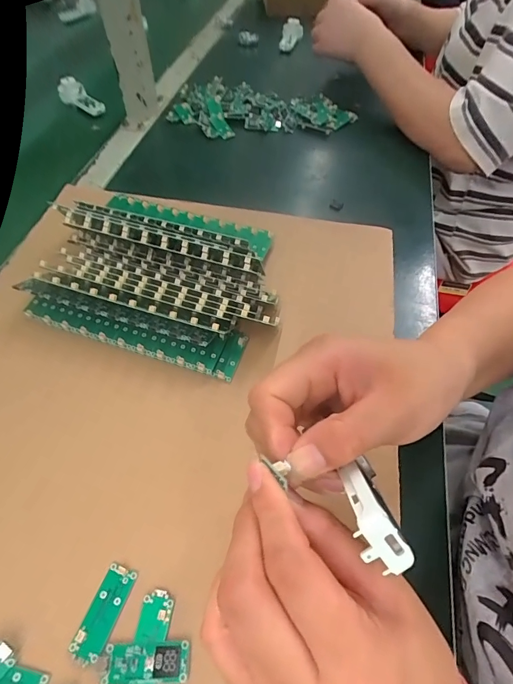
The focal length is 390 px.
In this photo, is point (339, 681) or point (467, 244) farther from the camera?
point (467, 244)

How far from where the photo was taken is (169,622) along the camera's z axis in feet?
0.770

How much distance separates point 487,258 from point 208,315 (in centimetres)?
63.4

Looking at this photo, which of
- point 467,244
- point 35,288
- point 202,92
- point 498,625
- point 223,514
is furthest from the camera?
point 467,244

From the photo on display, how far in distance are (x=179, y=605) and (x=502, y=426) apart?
283 mm

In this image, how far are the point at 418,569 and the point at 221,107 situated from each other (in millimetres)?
628

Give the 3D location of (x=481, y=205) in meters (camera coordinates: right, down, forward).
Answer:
(0.390, -0.236, 0.670)

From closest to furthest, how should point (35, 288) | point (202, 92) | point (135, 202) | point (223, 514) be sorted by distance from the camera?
point (223, 514)
point (35, 288)
point (135, 202)
point (202, 92)

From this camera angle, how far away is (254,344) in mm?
352

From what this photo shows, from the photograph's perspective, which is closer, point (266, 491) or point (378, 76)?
point (266, 491)

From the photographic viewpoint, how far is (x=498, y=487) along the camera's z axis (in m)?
0.231

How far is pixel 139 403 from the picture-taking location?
324mm

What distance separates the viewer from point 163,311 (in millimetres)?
328

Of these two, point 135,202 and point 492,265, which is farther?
point 492,265

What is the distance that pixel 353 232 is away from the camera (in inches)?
17.30

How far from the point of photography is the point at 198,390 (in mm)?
326

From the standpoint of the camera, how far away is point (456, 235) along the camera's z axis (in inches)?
27.49

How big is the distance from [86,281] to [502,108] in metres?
0.528

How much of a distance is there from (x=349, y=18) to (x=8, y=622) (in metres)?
0.803

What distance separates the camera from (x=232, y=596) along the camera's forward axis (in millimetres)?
126

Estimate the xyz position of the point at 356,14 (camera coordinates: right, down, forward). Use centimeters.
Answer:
(14.6, -48.2, 57.1)

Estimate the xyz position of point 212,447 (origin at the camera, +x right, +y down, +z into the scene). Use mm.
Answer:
(-35, 84, 308)

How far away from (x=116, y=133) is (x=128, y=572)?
563 mm
